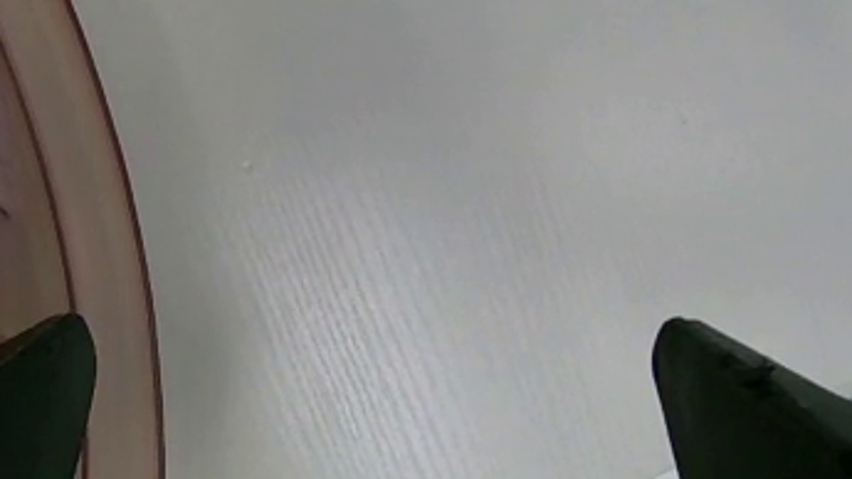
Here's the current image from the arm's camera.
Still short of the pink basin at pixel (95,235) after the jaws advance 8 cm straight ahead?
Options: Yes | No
No
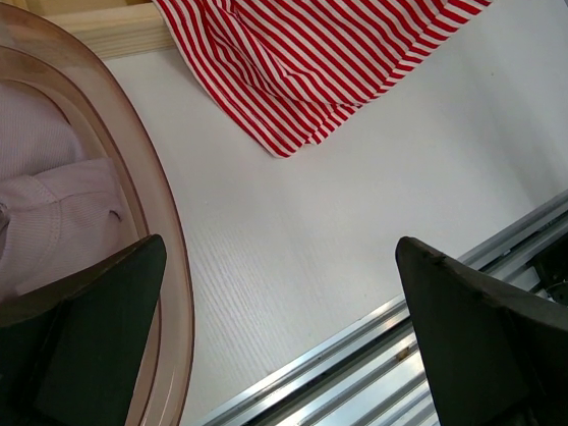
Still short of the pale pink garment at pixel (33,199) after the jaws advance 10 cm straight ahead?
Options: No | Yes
No
